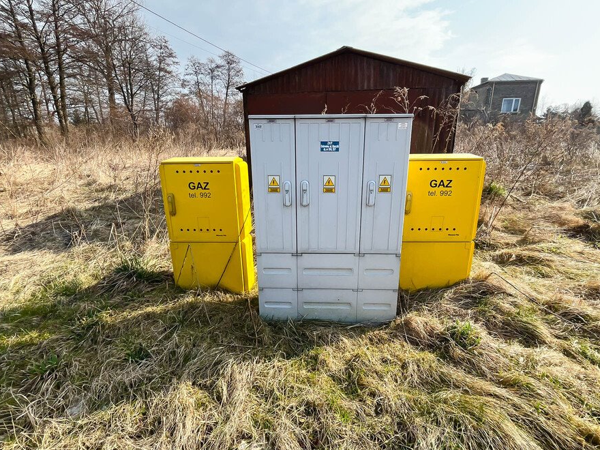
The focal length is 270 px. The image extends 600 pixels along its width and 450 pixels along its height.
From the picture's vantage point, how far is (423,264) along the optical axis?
3065mm

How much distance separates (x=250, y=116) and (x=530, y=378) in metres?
3.00

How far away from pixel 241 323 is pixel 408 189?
223cm

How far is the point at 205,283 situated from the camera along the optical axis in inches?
128

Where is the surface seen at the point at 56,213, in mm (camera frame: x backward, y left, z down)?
(-5458, 4698, -232)

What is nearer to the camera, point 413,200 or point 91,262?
point 413,200

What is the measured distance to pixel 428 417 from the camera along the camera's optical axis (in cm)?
181

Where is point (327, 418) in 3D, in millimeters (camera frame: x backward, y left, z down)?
(-1863, -191, 1291)

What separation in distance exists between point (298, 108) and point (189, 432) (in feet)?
19.4

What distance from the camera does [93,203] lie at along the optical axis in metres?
6.03

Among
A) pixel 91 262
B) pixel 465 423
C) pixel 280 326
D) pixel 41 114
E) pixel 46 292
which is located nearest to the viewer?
pixel 465 423

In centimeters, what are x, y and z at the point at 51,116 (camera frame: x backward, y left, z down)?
(-1256, 1115, -490)

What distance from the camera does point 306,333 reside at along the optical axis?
2.64 m

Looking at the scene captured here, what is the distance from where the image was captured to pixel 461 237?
2.94m

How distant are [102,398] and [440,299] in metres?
3.12

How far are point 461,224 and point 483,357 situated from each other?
131cm

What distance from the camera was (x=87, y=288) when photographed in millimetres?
3330

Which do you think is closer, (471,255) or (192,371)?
(192,371)

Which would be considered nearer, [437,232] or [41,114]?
[437,232]

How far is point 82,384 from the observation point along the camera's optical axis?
216cm

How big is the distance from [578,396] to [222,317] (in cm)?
294

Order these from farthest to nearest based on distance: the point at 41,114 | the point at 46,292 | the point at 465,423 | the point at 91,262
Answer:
1. the point at 41,114
2. the point at 91,262
3. the point at 46,292
4. the point at 465,423

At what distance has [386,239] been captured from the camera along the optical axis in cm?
258
